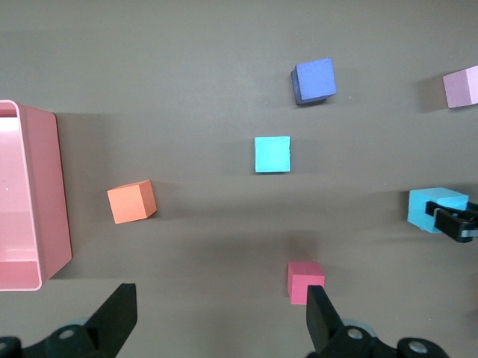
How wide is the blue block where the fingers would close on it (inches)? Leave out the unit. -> 2.4
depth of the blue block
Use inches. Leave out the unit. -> 19.6
